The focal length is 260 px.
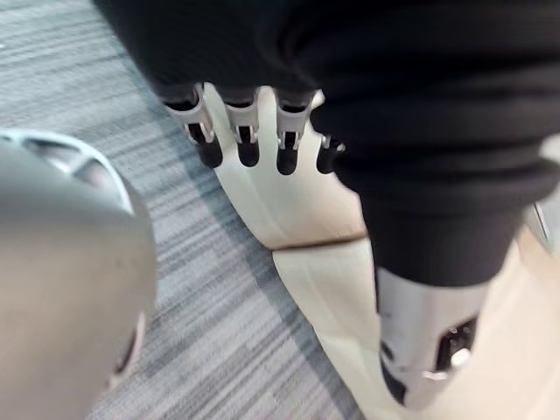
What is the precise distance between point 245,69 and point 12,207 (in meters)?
0.075

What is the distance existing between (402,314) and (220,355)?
0.734 metres

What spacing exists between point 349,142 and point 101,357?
116mm

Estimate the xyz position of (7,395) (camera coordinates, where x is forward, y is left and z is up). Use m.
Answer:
(0.065, 0.071, -0.045)

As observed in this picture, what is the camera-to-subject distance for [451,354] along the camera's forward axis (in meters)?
0.066

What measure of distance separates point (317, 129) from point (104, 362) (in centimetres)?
11.6

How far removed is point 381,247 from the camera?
6.0cm

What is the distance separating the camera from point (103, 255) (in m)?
0.099

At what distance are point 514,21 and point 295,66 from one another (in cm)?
3.9

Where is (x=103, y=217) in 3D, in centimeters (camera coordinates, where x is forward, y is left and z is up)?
(10.7, 7.4, 0.0)

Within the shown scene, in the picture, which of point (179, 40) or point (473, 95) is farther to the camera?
point (179, 40)

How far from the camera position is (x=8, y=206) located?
73 mm

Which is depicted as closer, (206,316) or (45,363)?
(45,363)

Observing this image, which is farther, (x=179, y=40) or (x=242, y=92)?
(x=242, y=92)

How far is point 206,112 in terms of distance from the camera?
13.8 centimetres

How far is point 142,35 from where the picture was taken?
0.064 m

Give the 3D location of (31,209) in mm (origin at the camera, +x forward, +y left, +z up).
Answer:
(79, 76, 2)

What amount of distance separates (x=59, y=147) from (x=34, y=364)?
0.376ft

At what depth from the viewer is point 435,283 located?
0.055m

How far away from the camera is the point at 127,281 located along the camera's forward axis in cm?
11.1

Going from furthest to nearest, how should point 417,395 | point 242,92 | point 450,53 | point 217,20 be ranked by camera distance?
point 242,92 → point 417,395 → point 217,20 → point 450,53

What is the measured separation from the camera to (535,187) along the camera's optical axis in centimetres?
4.5

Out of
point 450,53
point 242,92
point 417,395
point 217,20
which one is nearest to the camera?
point 450,53
